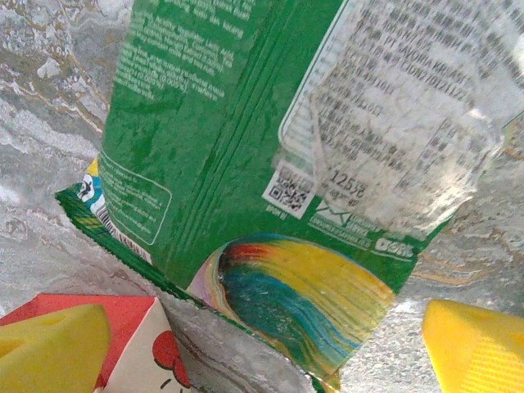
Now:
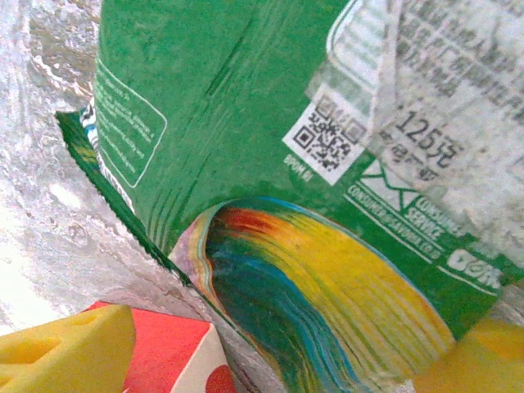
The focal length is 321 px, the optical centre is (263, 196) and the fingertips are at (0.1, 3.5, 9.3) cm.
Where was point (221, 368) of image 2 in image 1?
[165, 332]
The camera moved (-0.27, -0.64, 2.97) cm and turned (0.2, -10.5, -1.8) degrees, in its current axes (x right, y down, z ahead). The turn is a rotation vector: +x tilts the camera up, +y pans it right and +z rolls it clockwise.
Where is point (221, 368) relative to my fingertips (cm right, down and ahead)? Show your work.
Match in image 1: (165, 332)
Lens distortion: small
Without the rotation = (165, 332) rotated by (-0.2, 10.5, 1.8) degrees = (222, 326)
Shift in y = 326 - 368 = -42 px
Pixels from centre = 326 - 196 = 130 px
Depth = (focal length * move down - pixels from centre * move ahead) / shift = (321 * (-0.64) - 130 * 2.97) / (-42) = (-205.44 - 386.1) / (-42) = -591.54 / (-42) = 14.1 cm
Right of the camera = (x - centre x) * depth / focal length = (221 - 263) * 14.1 / 321 = -1.8 cm
Down from the camera = (y - centre y) * depth / focal length = (368 - 196) * 14.1 / 321 = 7.6 cm
Offset = (right, down, depth) - fingertips = (-1.8, 7.6, 14.1) - (0.1, 3.5, 9.3) = (-1.9, 4.1, 4.8) cm
Would closing now pinch that exact spot? no
